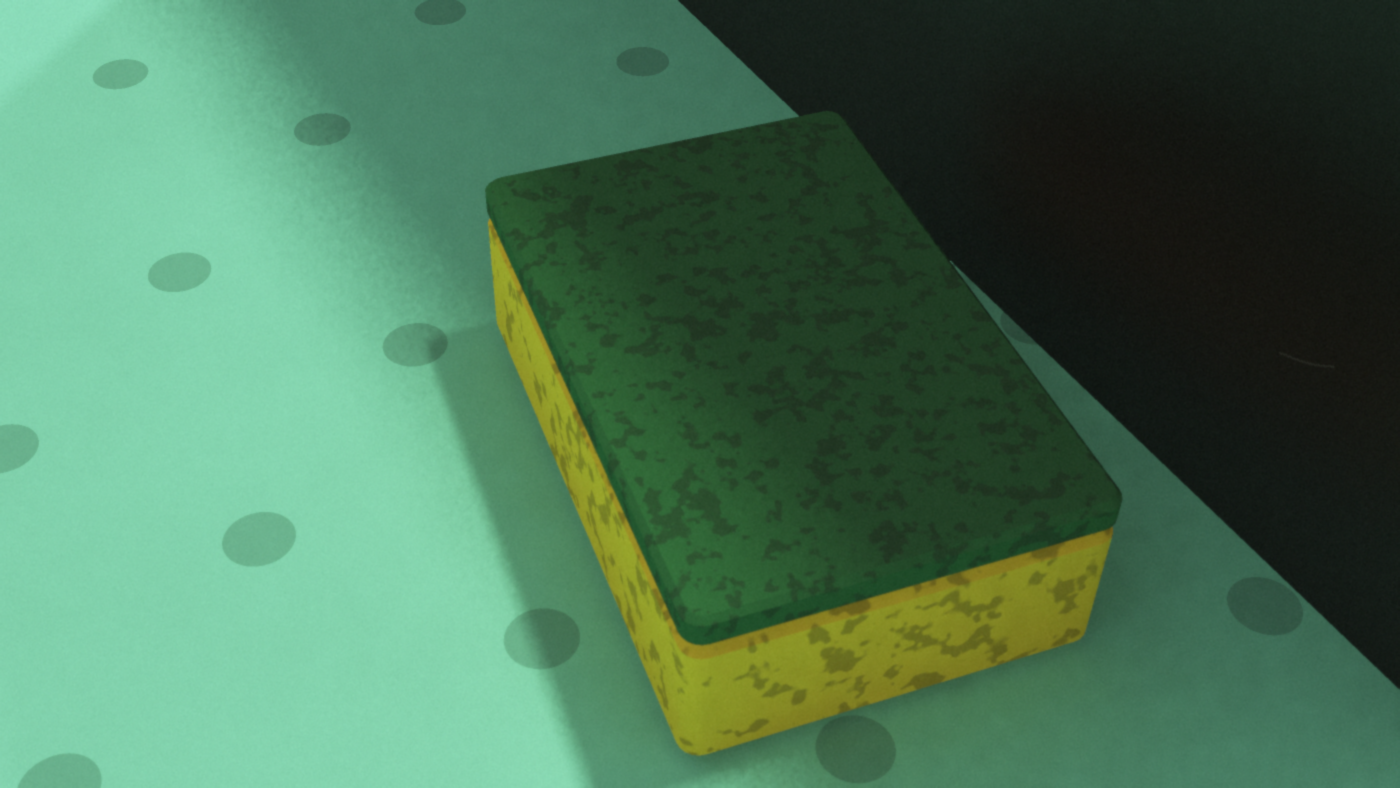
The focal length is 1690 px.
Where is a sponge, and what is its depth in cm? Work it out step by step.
Location: (790, 428)
Opposite edges: (573, 501), (993, 321)
Apparent size = √((993 − 573)² + (501 − 321)²) = 457 px
True size ≈ 7.1 cm
Depth = focal length × true size ÷ apparent size = 1690 × 7.1 ÷ 457 = 26.3 cm
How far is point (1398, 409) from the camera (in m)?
0.234
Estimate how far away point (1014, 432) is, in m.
0.245
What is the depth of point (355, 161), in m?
0.343
